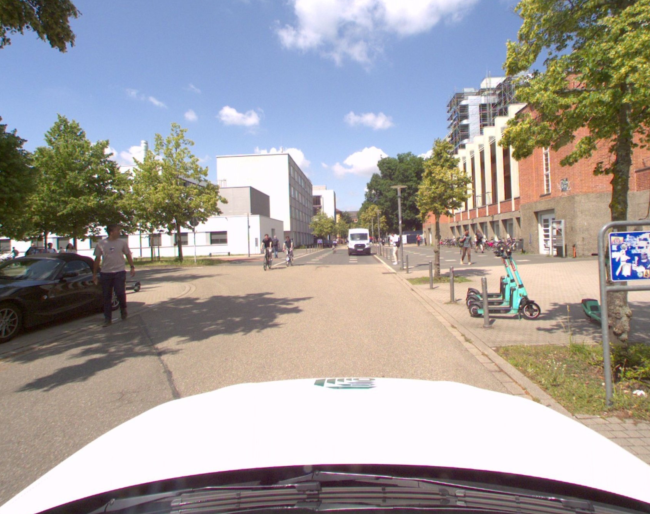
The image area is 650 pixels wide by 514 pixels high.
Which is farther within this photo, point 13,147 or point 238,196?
point 238,196

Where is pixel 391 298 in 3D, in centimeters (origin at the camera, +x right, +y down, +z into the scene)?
(164, 100, 919)

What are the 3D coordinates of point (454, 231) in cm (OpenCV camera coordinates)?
(1742, -340, 4945)

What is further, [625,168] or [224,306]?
[224,306]

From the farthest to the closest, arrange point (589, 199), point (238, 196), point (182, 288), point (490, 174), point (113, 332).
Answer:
point (238, 196), point (490, 174), point (589, 199), point (182, 288), point (113, 332)

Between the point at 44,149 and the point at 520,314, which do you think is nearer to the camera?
the point at 520,314

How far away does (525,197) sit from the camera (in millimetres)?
22837

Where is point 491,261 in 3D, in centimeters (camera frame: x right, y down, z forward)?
(810, 22, 1787)

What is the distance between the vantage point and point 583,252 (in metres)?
17.7

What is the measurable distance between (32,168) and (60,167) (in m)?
10.7

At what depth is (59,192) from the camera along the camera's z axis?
23.0 metres

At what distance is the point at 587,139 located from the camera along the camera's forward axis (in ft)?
12.6

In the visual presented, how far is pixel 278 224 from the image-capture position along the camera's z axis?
5402 cm

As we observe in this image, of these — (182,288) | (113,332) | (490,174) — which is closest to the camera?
(113,332)

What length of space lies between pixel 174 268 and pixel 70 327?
14995mm

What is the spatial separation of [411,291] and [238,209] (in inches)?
1509

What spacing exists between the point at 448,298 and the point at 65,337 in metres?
7.39

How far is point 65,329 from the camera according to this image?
6.70 metres

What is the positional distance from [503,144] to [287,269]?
14.3 meters

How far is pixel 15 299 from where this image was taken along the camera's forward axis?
20.7 feet

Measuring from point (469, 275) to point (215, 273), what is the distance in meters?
11.1

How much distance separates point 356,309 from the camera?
26.4 ft

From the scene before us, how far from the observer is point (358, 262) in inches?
896
